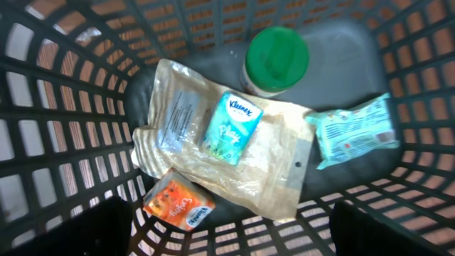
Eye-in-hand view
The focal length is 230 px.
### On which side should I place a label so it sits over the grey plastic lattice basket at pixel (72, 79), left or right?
Left.

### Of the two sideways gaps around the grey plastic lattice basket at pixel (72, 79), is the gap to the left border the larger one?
No.

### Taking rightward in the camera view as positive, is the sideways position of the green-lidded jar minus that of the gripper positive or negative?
Positive.

